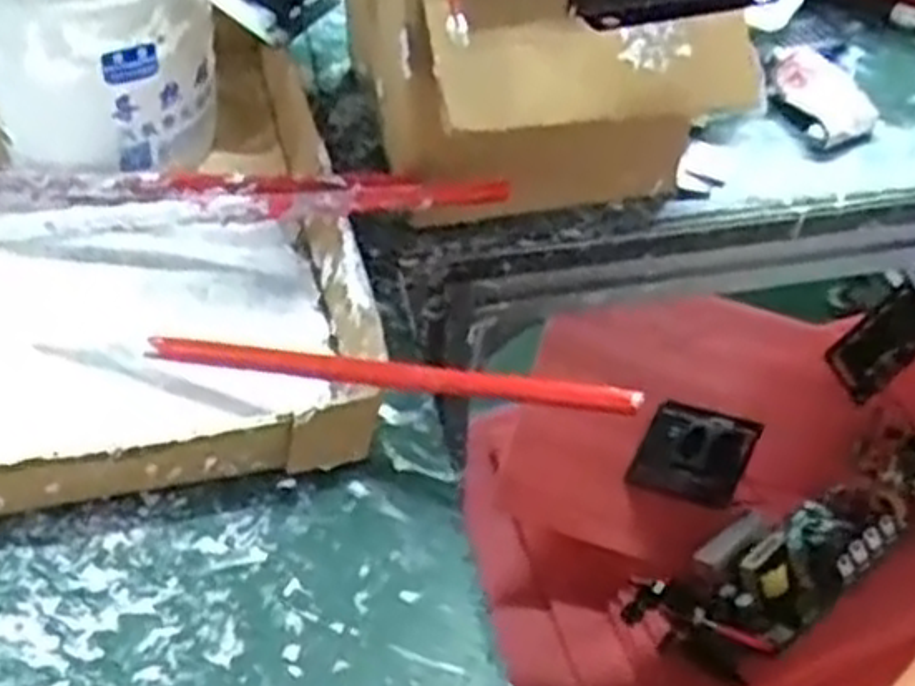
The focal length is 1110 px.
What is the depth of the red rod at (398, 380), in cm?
43.1
